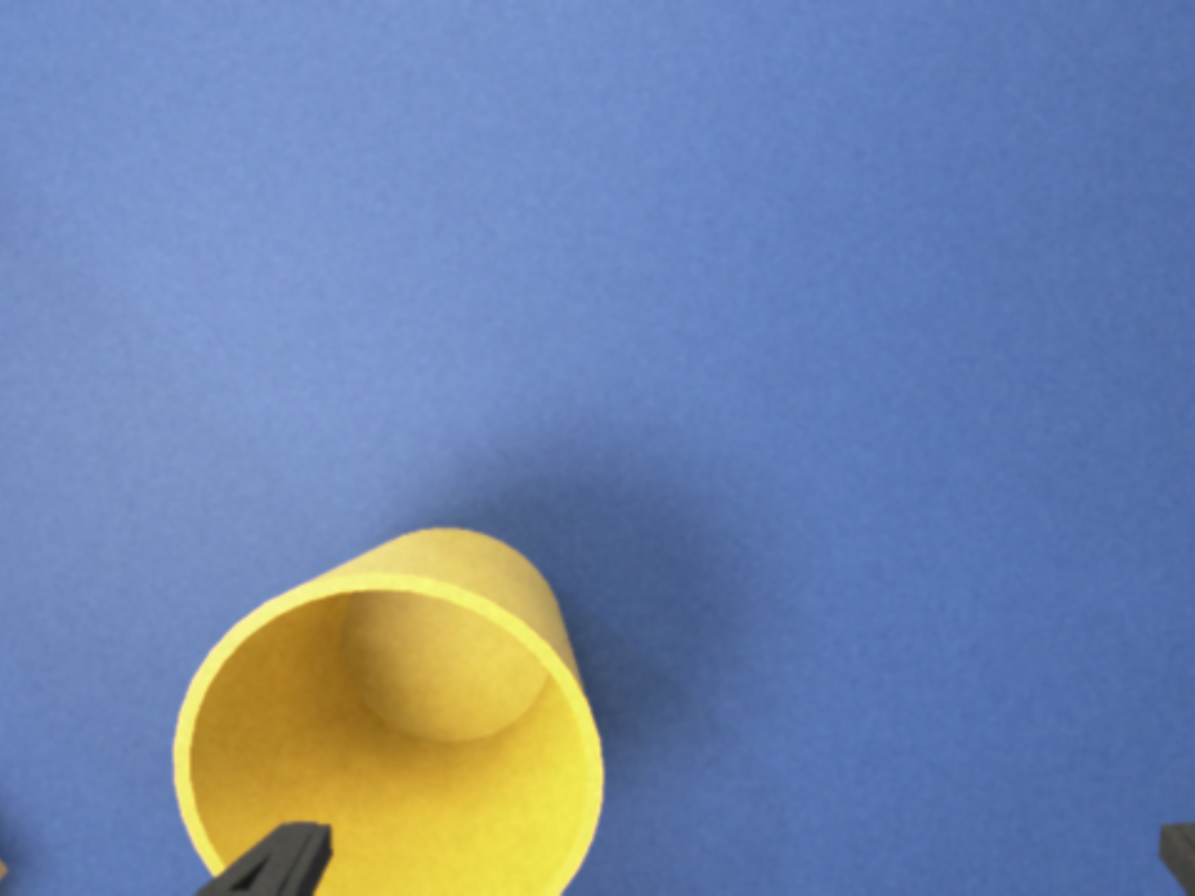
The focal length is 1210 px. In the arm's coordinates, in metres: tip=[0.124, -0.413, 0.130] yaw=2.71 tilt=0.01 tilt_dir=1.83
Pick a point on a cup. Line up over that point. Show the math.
Cup: pixel (402, 725)
Spot straight below the gripper: (691, 455)
Offset right in the picture ≈ -0.078 m
Offset up in the picture ≈ -0.074 m
Picture right, in the arm's axes = (cos(yaw), sin(yaw)) = (cos(2.71), sin(2.71)) = (-0.908, 0.418)
Picture up, in the arm's axes = (-sin(yaw), cos(yaw)) = (-0.418, -0.908)
Move = offset right * picture right + offset up * picture up = -0.078 * (-0.908, 0.418) + (-0.074) * (-0.418, -0.908) = (0.102, 0.035) m
Target = tip + move = (0.124, -0.413) + (0.102, 0.035) = (0.226, -0.378) m
Length of the move = sqrt(0.102^2 + 0.035^2) = 0.108 m
Lined up before the move (within 0.02 m)? 0.108 >= 0.02, so no
